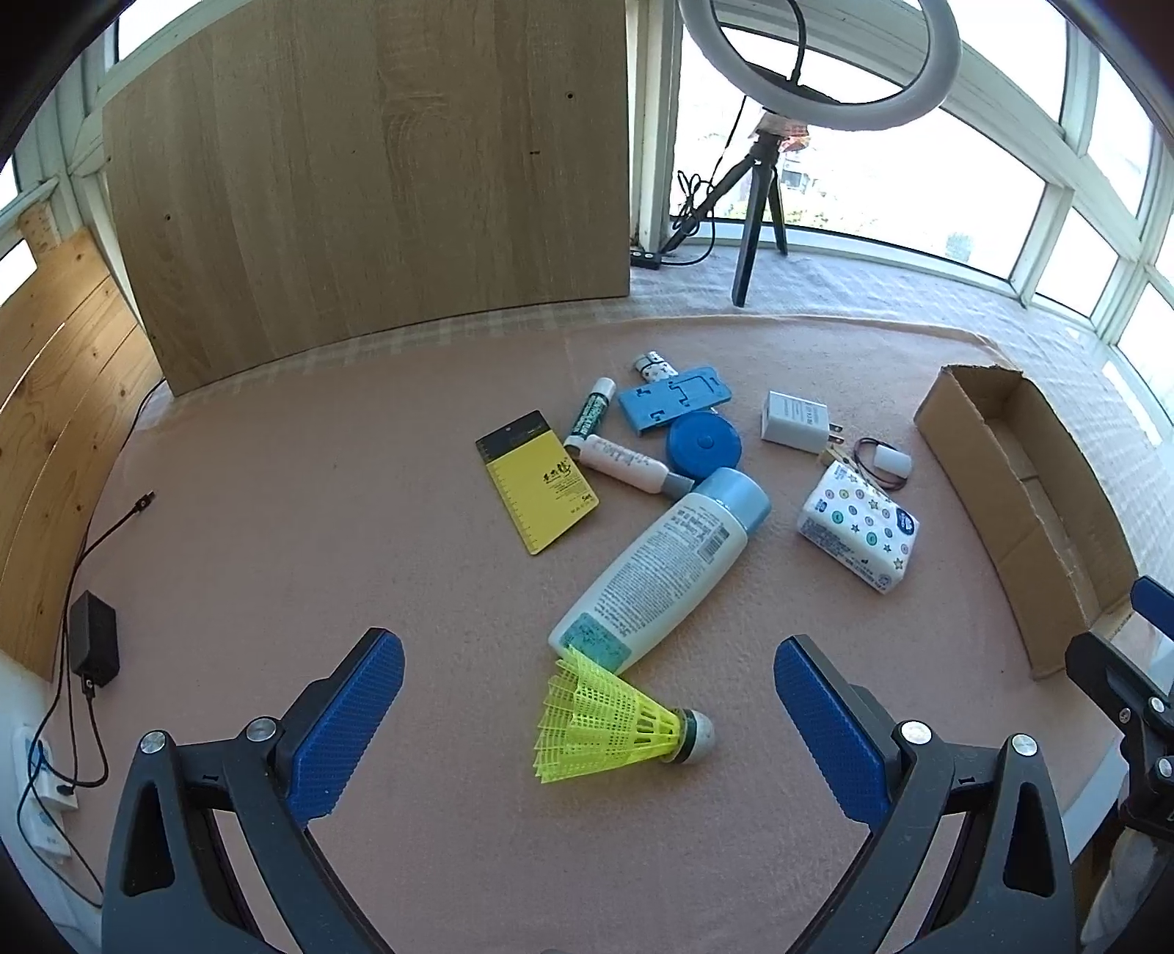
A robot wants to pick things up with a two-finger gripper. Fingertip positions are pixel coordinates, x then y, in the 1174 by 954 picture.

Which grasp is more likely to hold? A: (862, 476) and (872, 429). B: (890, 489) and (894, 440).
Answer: B

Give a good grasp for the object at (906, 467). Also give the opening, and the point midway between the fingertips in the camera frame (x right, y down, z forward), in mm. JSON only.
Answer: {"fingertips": [[889, 488], [894, 441]], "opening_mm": 55, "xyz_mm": [235, -29, 295]}

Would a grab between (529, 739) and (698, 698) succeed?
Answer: No

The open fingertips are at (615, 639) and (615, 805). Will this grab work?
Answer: Yes

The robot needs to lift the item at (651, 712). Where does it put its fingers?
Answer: [[605, 790], [606, 649]]

